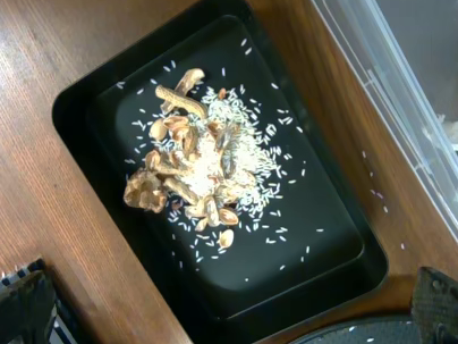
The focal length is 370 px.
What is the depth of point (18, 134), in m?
0.35
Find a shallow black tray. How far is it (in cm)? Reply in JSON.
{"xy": [237, 298], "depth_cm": 36.4}
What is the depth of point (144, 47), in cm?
30.0
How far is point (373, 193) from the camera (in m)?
0.33
